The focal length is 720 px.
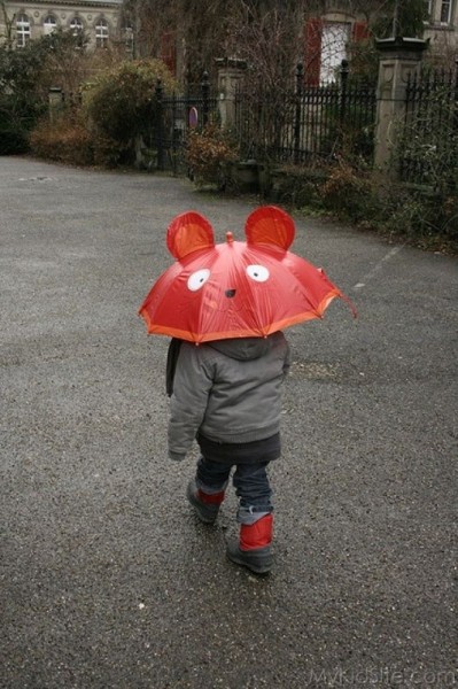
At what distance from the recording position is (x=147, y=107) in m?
19.3

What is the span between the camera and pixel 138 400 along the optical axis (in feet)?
14.5

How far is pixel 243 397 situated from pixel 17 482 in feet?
4.62

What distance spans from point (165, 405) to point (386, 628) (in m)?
2.16

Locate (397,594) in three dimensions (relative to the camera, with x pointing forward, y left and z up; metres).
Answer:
(2.66, -0.63, -0.93)

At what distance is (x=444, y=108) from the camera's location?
9.23 metres

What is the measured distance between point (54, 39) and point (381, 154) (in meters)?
22.4

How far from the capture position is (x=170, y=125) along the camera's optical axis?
19047 millimetres

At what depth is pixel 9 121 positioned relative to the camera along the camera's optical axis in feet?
92.4

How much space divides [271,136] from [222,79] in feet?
7.72

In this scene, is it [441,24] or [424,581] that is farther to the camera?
[441,24]

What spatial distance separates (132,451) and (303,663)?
1664mm

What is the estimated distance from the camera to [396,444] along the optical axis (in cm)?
388

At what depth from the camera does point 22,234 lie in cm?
1013

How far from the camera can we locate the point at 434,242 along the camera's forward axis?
30.6 feet

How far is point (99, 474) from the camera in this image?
3488 mm

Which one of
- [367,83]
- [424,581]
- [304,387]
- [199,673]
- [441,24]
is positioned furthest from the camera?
[441,24]

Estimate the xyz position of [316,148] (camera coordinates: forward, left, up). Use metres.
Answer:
(12.32, -1.50, 3.37)

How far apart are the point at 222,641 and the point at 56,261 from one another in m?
6.59

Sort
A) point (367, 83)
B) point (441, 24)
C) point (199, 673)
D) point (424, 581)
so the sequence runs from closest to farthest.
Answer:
point (199, 673) → point (424, 581) → point (367, 83) → point (441, 24)

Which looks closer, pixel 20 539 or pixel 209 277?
pixel 209 277

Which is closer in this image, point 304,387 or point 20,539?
point 20,539

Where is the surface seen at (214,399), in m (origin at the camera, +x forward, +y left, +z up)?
(2.58, 0.05, -0.20)
